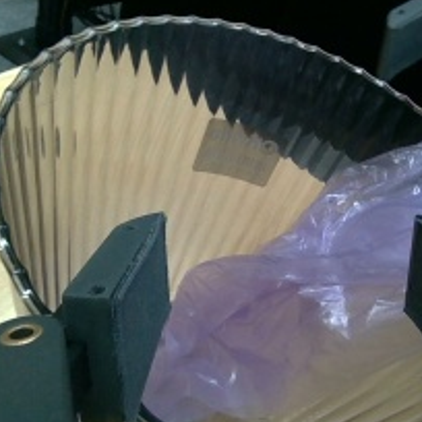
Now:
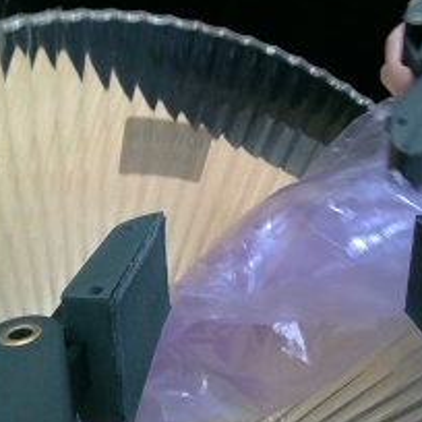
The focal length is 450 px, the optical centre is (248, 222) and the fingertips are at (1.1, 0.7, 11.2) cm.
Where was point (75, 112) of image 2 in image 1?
[145, 109]
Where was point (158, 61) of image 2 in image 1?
[226, 69]
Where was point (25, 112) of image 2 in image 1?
[108, 106]
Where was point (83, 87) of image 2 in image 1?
[157, 87]
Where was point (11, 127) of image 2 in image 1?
[94, 117]
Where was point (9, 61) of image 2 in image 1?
[99, 58]
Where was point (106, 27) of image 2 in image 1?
[189, 34]
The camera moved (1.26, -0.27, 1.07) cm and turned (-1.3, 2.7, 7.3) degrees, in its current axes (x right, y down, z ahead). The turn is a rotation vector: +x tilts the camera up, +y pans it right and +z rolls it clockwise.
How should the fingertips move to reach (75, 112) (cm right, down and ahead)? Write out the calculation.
Match in image 1: (145, 109)
Lens distortion: small
Without the rotation = (145, 109) rotated by (1.3, -2.7, -7.3) degrees = (107, 112)
Parallax in x = 107 - 75 = 32 px
Pixels from centre = 107 - 248 = -141 px
Depth = (focal length * move right - pixels from centre * move ahead) / parallax = (450 * 1.26 - (-141) * 1.07) / 32 = (567 - (-150.87)) / 32 = 717.87 / 32 = 22.4 cm
Right of the camera = (x - centre x) * depth / focal length = (75 - 248) * 22.4 / 450 = -8.6 cm
Down from the camera = (y - centre y) * depth / focal length = (112 - 222) * 22.4 / 450 = -5.5 cm
From the fingertips = (right, down, depth) - fingertips = (-8.6, -5.5, 22.4) - (1.1, 0.7, 11.2) = (-9.7, -6.2, 11.2) cm
Between the fingers? no
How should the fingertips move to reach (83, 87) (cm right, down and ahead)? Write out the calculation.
Match in image 1: (157, 87)
Lens distortion: small
Without the rotation = (157, 87) rotated by (1.3, -2.7, -7.3) degrees = (117, 88)
Parallax in x = 117 - 83 = 34 px
Pixels from centre = 117 - 248 = -131 px
Depth = (focal length * move right - pixels from centre * move ahead) / parallax = (450 * 1.26 - (-131) * 1.07) / 34 = (567 - (-140.17)) / 34 = 707.17 / 34 = 20.8 cm
Right of the camera = (x - centre x) * depth / focal length = (83 - 248) * 20.8 / 450 = -7.6 cm
Down from the camera = (y - centre y) * depth / focal length = (87 - 222) * 20.8 / 450 = -6.2 cm
From the fingertips = (right, down, depth) - fingertips = (-7.6, -6.2, 20.8) - (1.1, 0.7, 11.2) = (-8.7, -6.9, 9.6) cm
Between the fingers? no
